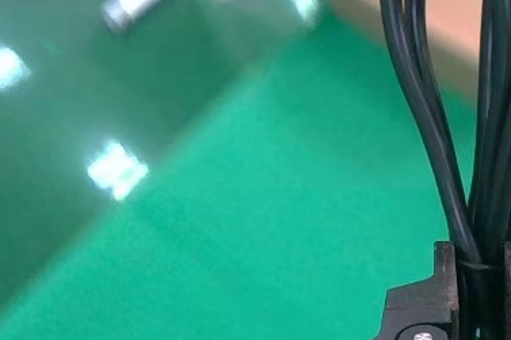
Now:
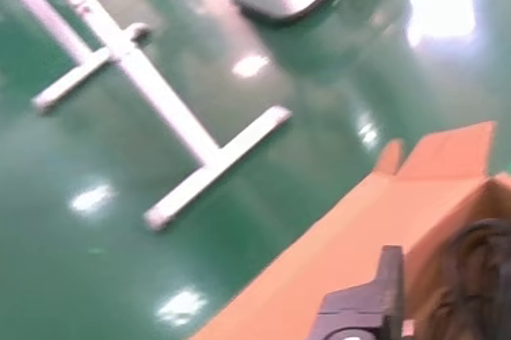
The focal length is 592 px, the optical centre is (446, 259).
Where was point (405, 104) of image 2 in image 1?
out of view
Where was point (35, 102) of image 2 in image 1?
out of view
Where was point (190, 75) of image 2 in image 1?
out of view
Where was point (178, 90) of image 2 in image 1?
out of view
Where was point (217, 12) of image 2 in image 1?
out of view
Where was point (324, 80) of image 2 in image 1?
out of view
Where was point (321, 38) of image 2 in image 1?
out of view
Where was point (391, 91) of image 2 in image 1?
out of view
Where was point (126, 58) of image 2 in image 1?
out of view
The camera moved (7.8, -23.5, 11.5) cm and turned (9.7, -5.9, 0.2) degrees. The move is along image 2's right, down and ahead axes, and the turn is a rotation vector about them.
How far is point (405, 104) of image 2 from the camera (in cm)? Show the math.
In image 1: out of view, so can't triangulate
Depth ~ 174.9 cm
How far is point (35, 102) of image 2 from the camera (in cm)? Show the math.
In image 1: out of view, so can't triangulate
Depth ~ 219.1 cm
